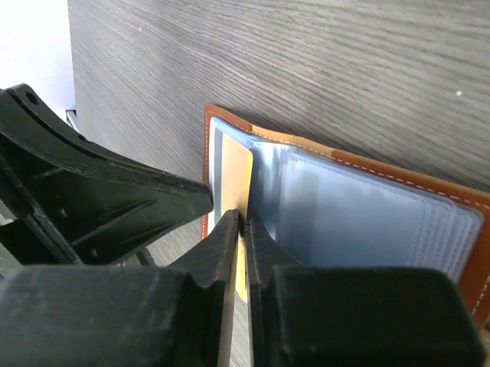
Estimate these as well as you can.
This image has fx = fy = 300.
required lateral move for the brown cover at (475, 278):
Right
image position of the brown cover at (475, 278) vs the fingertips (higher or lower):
Lower
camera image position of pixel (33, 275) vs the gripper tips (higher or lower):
Lower
